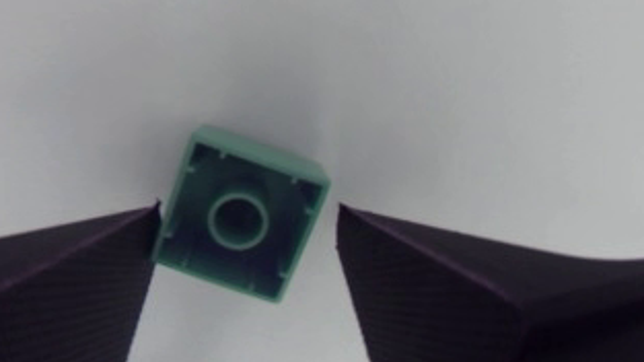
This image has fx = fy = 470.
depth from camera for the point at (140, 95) 11.3 cm.
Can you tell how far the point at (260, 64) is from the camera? 11.5 cm.
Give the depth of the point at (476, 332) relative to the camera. 6.3 cm.
